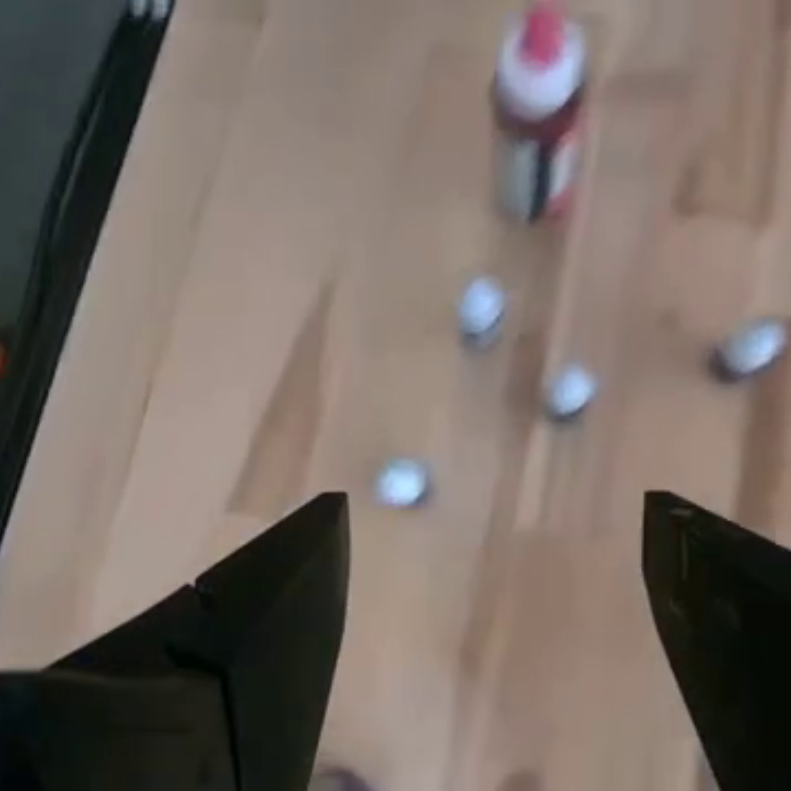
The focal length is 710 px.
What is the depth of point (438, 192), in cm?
33.6
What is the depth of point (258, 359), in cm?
32.7
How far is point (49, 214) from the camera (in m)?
0.35
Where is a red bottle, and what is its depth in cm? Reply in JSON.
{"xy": [539, 80], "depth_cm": 23.9}
